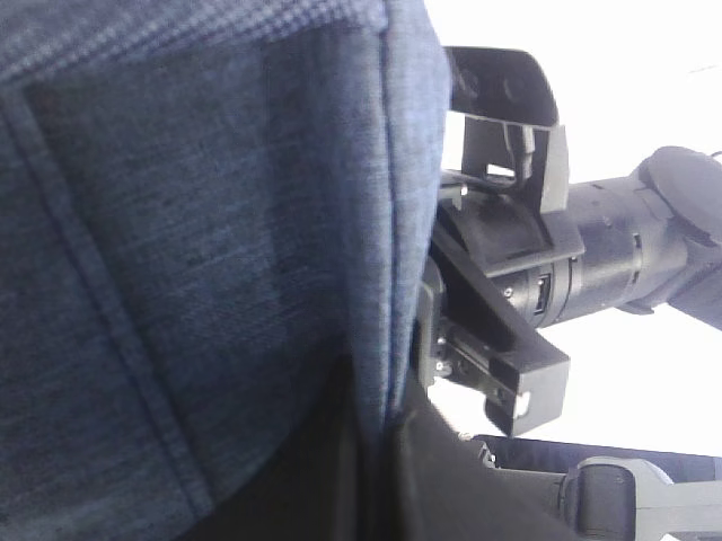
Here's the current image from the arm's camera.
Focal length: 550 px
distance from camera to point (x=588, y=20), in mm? It's roughly 746 millimetres from the lens.
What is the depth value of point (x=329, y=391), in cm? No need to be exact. Around 10 centimetres.
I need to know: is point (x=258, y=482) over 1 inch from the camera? Yep.
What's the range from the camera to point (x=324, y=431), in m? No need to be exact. Around 0.09 metres.
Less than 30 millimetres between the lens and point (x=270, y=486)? Nope.
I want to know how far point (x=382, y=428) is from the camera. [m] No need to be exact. I'd say 0.09 metres.
